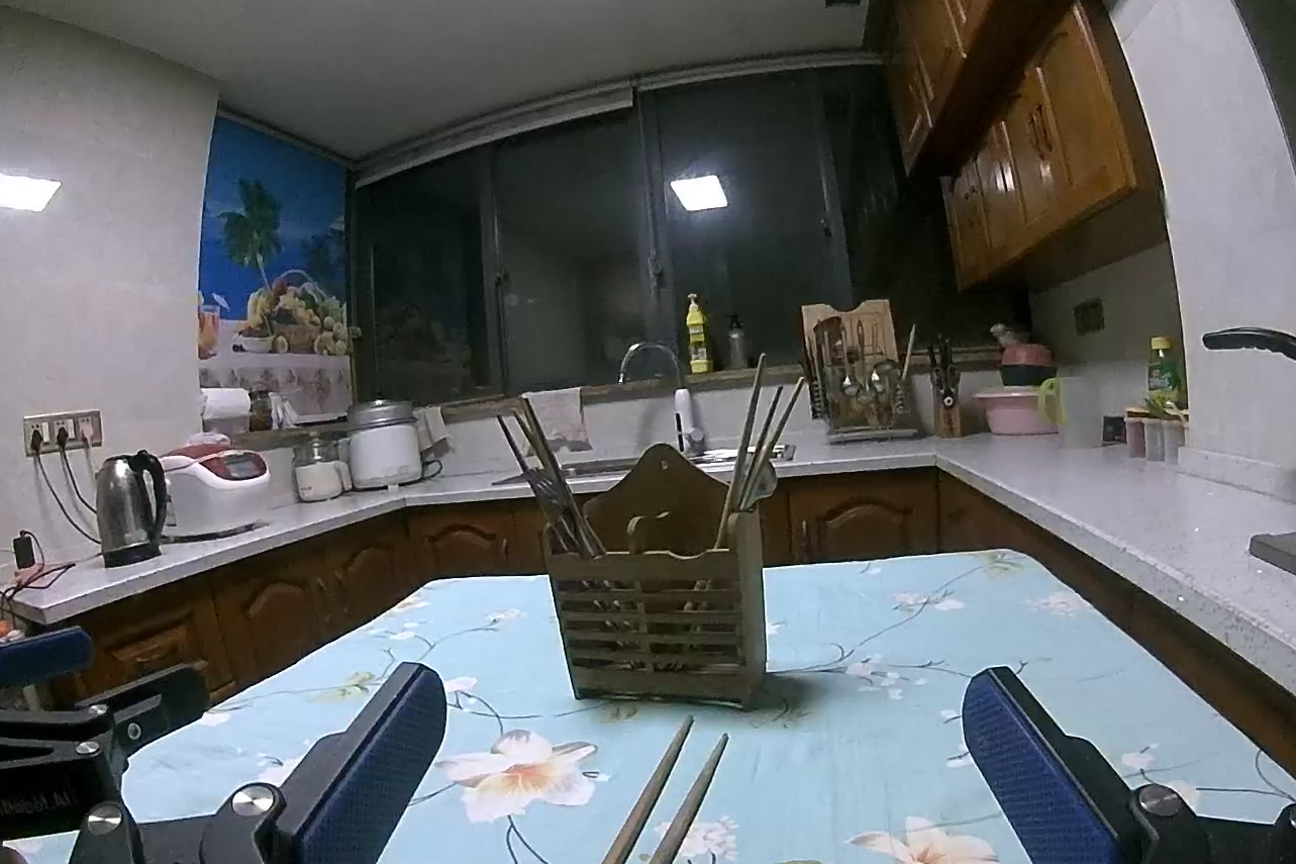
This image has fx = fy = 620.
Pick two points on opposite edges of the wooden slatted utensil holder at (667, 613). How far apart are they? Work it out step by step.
Real span ≈ 18.7 cm
Opposite edges: (648, 450), (659, 697)
Span in pixels = sqrt((659 - 648)^2 + (697 - 450)^2) = 247 px
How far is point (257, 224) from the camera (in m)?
1.712
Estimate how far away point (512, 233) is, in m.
2.242
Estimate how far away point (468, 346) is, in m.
2.310
